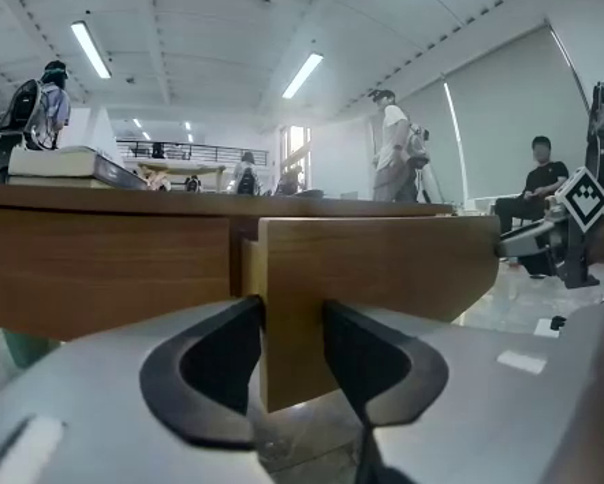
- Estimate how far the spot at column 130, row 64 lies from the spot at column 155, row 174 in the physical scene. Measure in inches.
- About 133.6 inches apart.
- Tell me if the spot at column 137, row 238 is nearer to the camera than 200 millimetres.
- yes
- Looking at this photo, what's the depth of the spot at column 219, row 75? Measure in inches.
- Roughly 103.8 inches from the viewpoint.
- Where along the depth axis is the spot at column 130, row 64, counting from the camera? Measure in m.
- 1.877 metres from the camera.
